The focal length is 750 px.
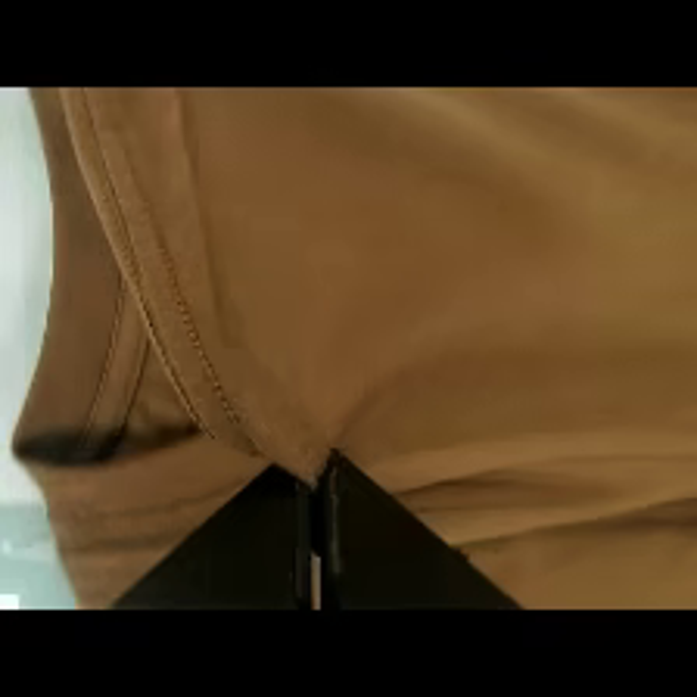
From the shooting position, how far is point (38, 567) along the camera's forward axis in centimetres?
25.1

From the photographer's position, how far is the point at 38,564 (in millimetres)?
251
